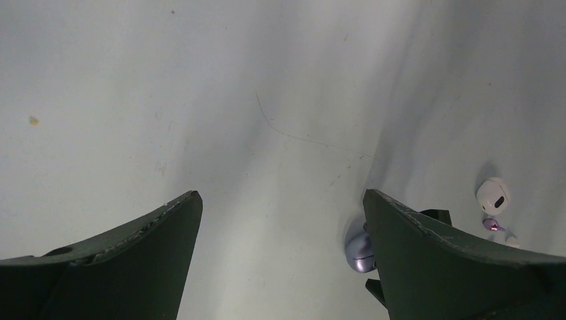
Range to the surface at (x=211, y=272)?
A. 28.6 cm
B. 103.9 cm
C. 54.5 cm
A

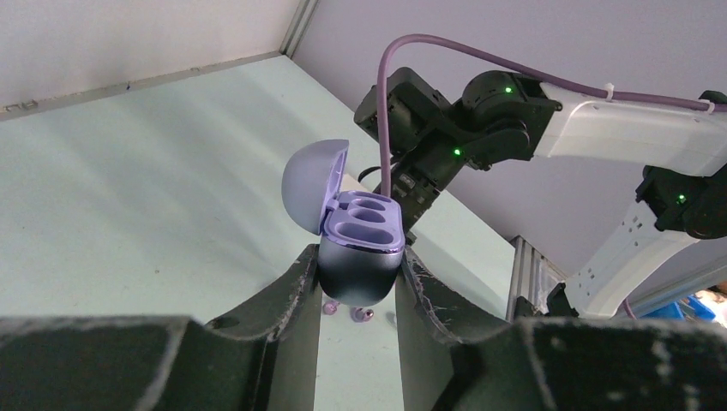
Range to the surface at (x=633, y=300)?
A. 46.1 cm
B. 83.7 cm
B

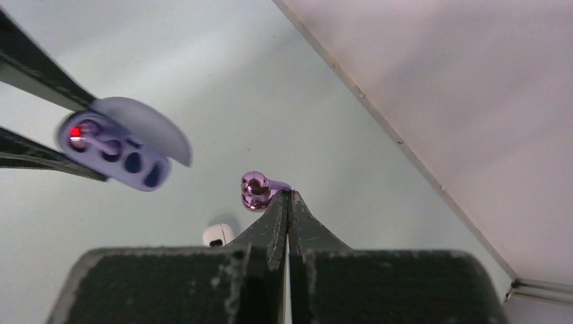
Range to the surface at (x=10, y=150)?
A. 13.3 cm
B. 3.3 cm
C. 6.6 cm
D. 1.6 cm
A

